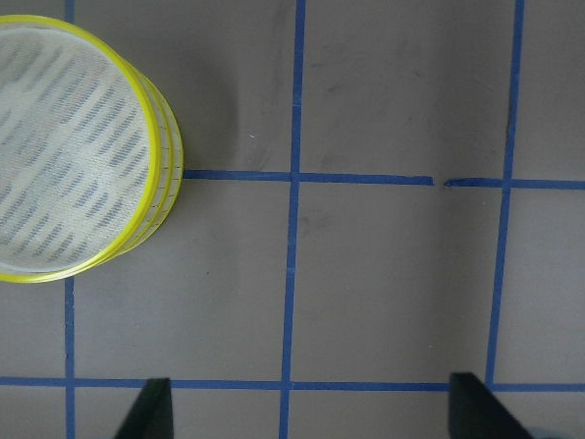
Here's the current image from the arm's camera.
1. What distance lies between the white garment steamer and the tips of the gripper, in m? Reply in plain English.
The camera can't see the white garment steamer from here.
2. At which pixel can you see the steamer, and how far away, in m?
(165, 167), 0.402 m
